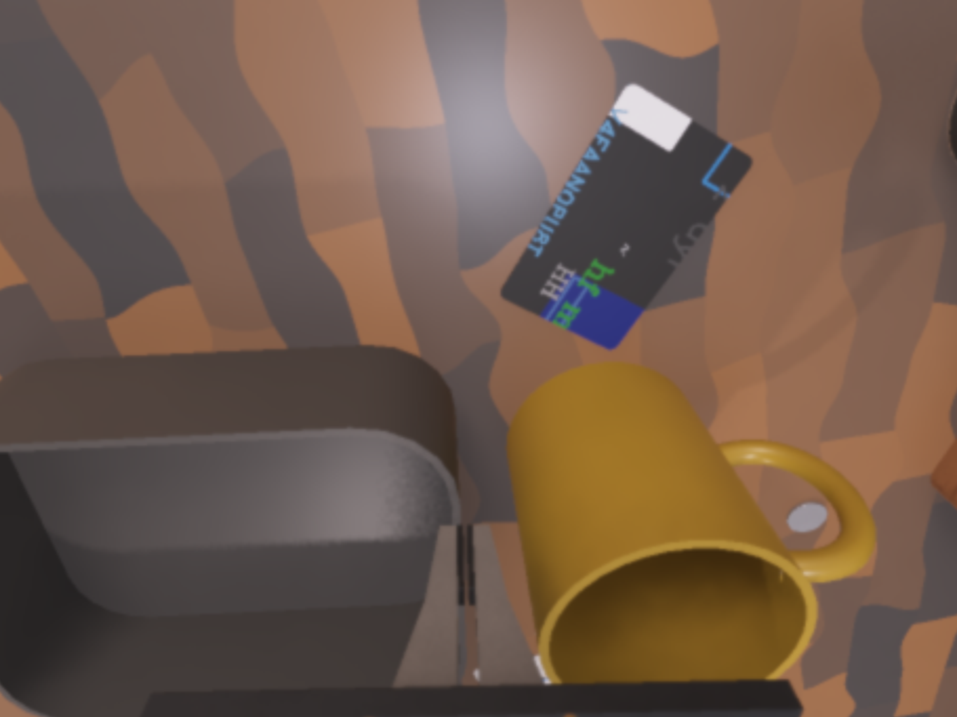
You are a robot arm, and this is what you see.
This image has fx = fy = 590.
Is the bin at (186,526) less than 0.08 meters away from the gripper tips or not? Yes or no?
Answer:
no
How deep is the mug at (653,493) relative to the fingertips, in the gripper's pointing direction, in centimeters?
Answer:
2.1 centimeters along the approach axis.
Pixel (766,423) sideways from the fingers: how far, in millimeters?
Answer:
134 millimeters right, roughly.
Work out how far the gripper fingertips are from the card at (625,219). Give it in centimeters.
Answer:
Distance is 12.4 centimeters.
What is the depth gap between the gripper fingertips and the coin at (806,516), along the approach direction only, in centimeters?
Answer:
That'd be 9.6 centimeters.
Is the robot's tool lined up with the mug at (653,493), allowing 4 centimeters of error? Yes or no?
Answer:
no
